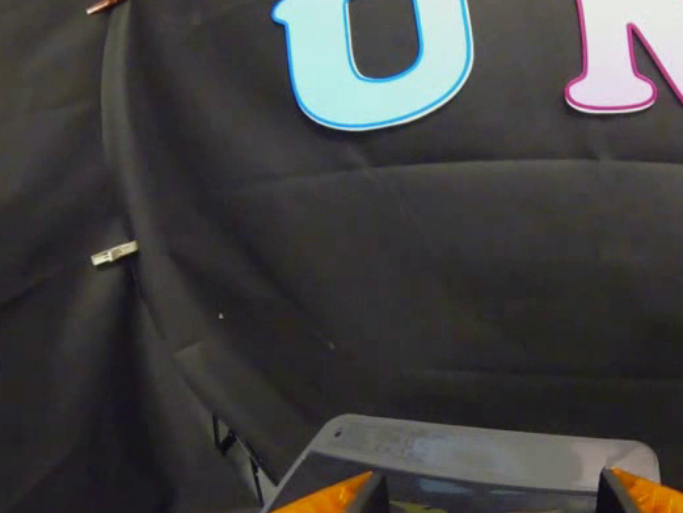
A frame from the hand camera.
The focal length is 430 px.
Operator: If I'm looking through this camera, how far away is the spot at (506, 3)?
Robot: Around 43.7 cm.
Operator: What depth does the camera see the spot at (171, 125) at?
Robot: Maybe 79.2 cm.
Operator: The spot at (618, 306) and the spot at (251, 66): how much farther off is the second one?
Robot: About 16.5 cm further away.
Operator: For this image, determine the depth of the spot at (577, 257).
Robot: That's 50.3 cm.
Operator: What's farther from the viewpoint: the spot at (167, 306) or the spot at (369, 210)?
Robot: The spot at (167, 306) lies farther out.
